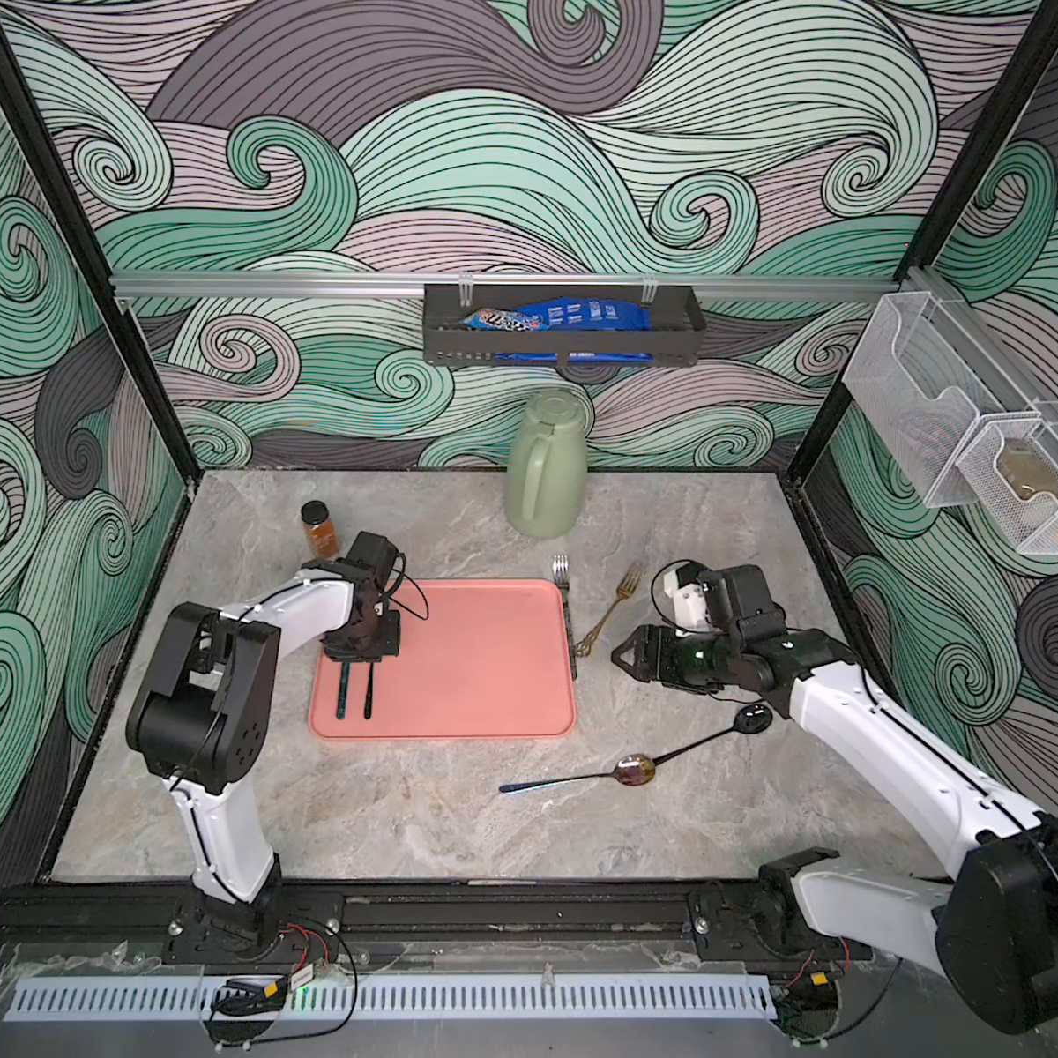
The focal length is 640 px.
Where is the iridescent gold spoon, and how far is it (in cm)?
(634, 770), 84.9 cm
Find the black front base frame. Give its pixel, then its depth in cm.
(312, 913), 75.2 cm
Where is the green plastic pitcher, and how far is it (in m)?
(545, 491), 1.028 m
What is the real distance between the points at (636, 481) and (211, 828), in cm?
93.5
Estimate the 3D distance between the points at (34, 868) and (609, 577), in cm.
91.1
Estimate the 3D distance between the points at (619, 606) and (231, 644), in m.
0.673
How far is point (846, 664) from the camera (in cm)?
57.6
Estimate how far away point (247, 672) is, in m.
0.505
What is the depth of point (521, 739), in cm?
89.8
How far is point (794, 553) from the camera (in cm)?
111.8
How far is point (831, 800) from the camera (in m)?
0.850
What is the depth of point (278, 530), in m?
1.145
